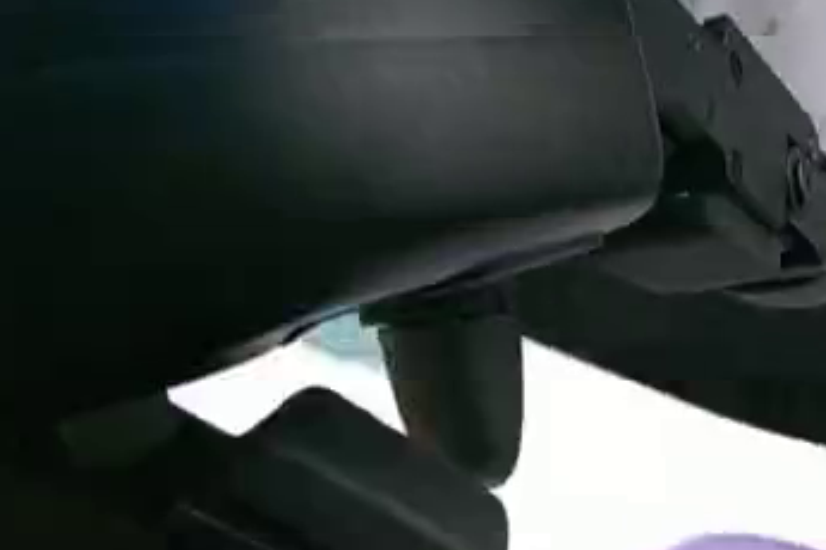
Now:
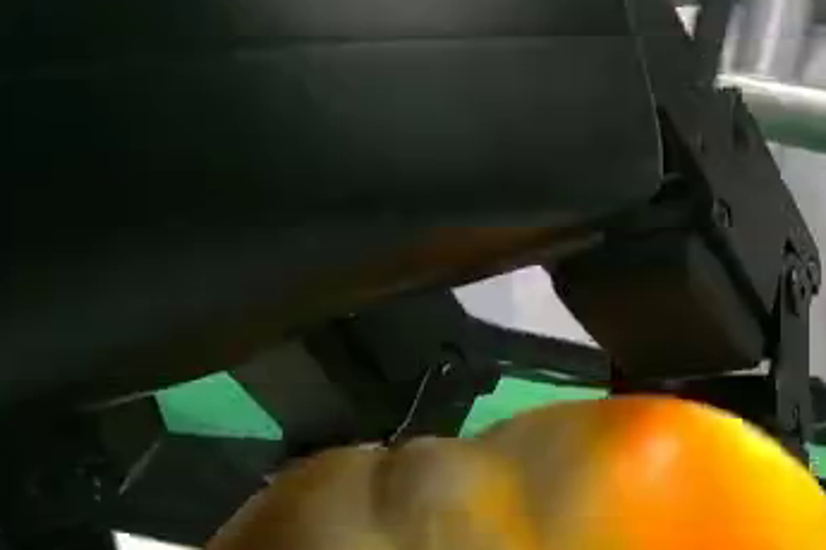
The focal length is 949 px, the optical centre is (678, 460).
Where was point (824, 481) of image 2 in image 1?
hidden
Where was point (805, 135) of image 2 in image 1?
out of view
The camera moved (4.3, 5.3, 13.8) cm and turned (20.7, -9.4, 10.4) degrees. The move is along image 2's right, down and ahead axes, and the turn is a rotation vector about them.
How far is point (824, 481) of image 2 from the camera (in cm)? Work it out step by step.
Match in image 1: hidden, so can't triangulate
Depth: about 63.6 cm
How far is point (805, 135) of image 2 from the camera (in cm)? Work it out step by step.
Match in image 1: out of view, so can't triangulate
Depth: about 104.6 cm
